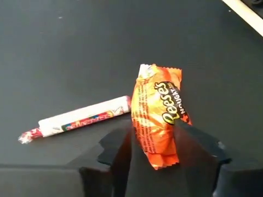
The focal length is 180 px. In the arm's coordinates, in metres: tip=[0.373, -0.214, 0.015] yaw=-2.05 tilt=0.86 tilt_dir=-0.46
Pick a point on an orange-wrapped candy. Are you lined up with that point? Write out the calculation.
Orange-wrapped candy: pixel (157, 111)
Where the gripper would land if lowered straight down: (153, 131)
Offset right in the picture ≈ 0.003 m
Offset up in the picture ≈ 0.010 m
Picture right, in the arm's axes = (cos(yaw), sin(yaw)) = (cos(-2.05), sin(-2.05)) = (-0.461, -0.887)
Picture up, in the arm's axes = (-sin(yaw), cos(yaw)) = (0.887, -0.461)
Move = offset right × picture right + offset up × picture up = 0.003 × (-0.461, -0.887) + 0.010 × (0.887, -0.461) = (0.007, -0.007) m
Goal = tip + move = (0.373, -0.214) + (0.007, -0.007) = (0.380, -0.221) m
Distance to move = √(0.007² + (-0.007)²) = 0.010 m
Lined up (within 0.02 m)? 0.010 < 0.02, so yes
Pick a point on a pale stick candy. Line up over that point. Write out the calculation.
Pale stick candy: pixel (83, 120)
Where the gripper would land if lowered straight down: (153, 131)
Offset right in the picture ≈ -0.048 m
Offset up in the picture ≈ 0.012 m
Picture right, in the arm's axes = (cos(yaw), sin(yaw)) = (cos(-2.05), sin(-2.05)) = (-0.461, -0.887)
Picture up, in the arm's axes = (-sin(yaw), cos(yaw)) = (0.887, -0.461)
Move = offset right × picture right + offset up × picture up = -0.048 × (-0.461, -0.887) + 0.012 × (0.887, -0.461) = (0.033, 0.037) m
Goal = tip + move = (0.373, -0.214) + (0.033, 0.037) = (0.406, -0.177) m
Distance to move = √(0.033² + 0.037²) = 0.050 m
Already lined up (within 0.02 m)? 0.050 ≥ 0.02, so no
